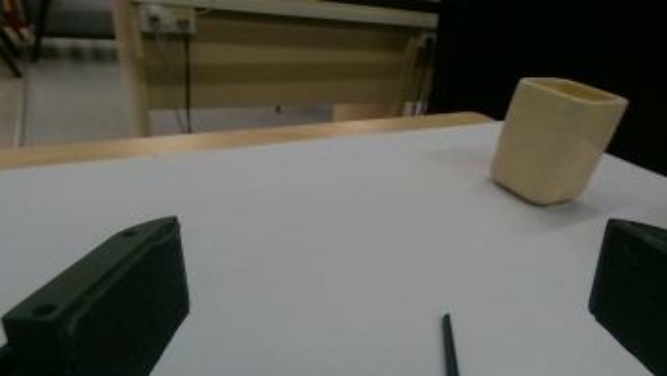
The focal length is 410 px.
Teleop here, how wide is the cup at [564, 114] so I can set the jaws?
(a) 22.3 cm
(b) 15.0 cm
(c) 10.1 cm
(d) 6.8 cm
(c) 10.1 cm
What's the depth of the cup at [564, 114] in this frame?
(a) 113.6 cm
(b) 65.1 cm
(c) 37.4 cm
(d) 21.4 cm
(c) 37.4 cm
